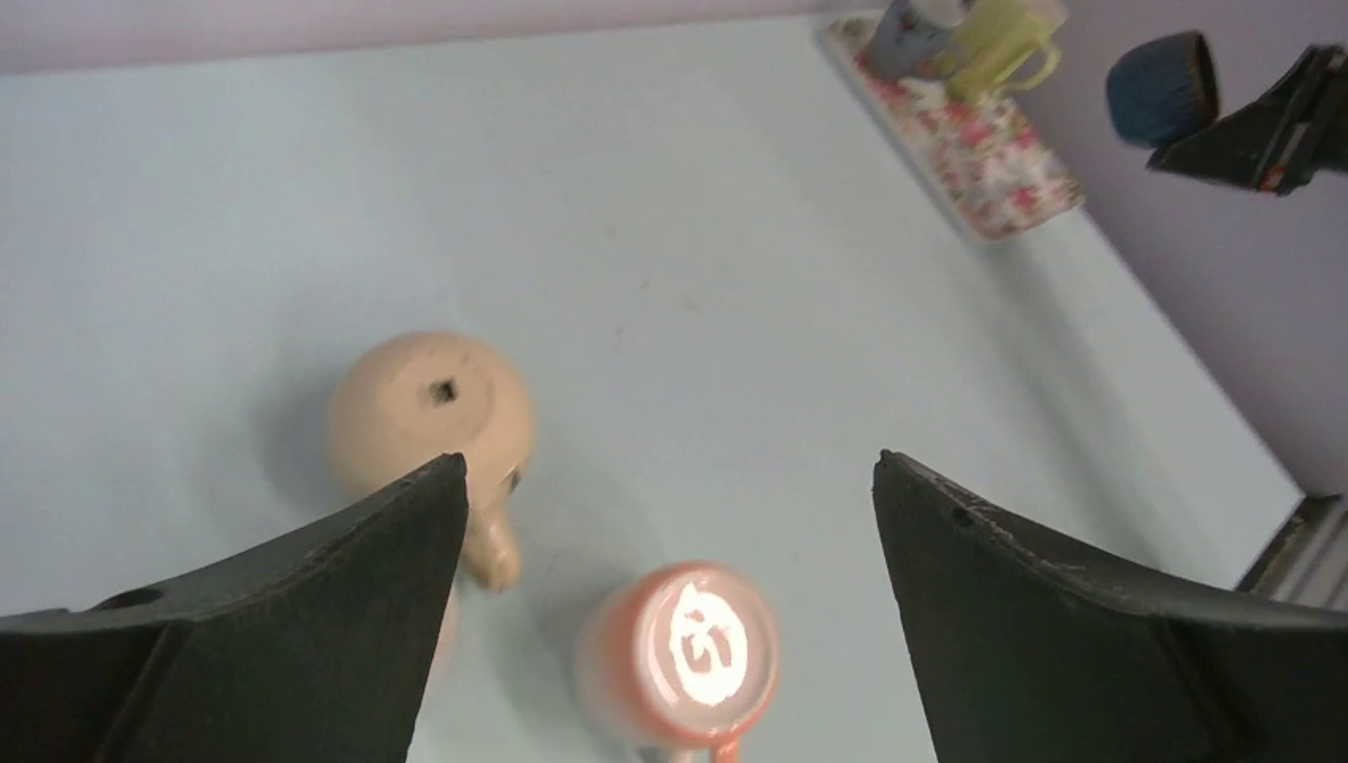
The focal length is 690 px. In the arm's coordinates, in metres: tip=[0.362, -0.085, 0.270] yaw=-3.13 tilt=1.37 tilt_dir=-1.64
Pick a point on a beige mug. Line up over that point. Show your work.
Beige mug: pixel (433, 396)
Where the gripper would land: (507, 630)
Offset right in the image ≈ -0.055 m
Offset up in the image ≈ 0.089 m
Image right, in the arm's axes = (cos(yaw), sin(yaw)) = (cos(-3.13), sin(-3.13)) = (-1.000, -0.012)
Image up, in the arm's axes = (-sin(yaw), cos(yaw)) = (0.012, -1.000)
Move = offset right * image right + offset up * image up = -0.055 * (-1.000, -0.012) + 0.089 * (0.012, -1.000) = (0.056, -0.088) m
New position = tip + move = (0.362, -0.085) + (0.056, -0.088) = (0.418, -0.173) m
Length of the move = sqrt(0.056^2 + (-0.088)^2) = 0.104 m
Lined up already (within 0.02 m)? 0.104 >= 0.02, so no
